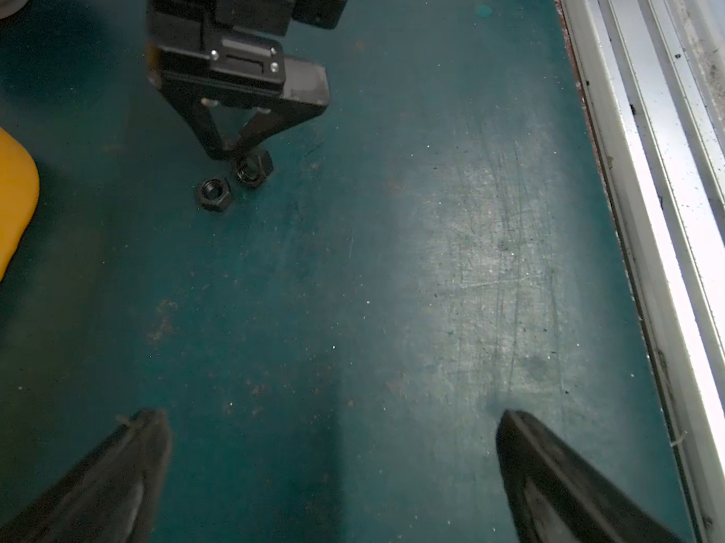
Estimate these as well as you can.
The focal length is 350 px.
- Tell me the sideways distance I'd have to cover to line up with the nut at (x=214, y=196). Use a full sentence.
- The sideways correction needed to align the end effector with the nut at (x=214, y=196) is 2.7 inches to the left.
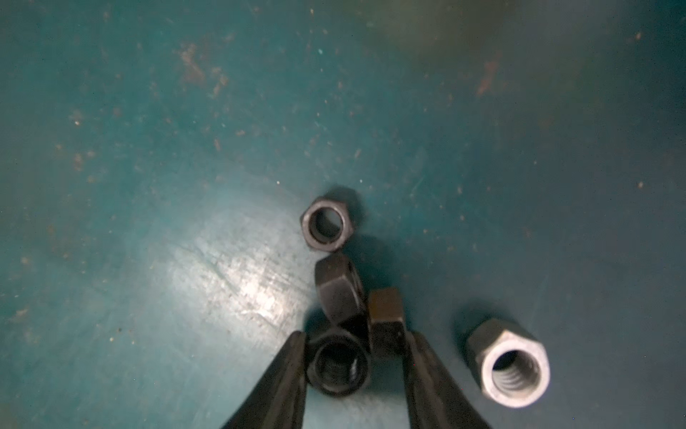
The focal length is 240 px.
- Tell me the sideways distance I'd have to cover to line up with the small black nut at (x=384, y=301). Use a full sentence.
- The sideways correction needed to align the end effector with the small black nut at (x=384, y=301) is 0.5 inches to the right.
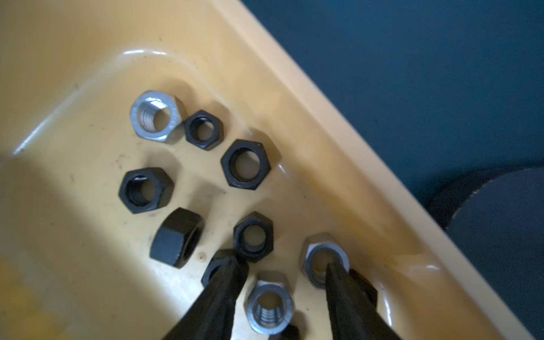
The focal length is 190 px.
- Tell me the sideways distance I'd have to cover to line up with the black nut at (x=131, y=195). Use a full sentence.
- The sideways correction needed to align the end effector with the black nut at (x=131, y=195) is 2.9 inches to the left.
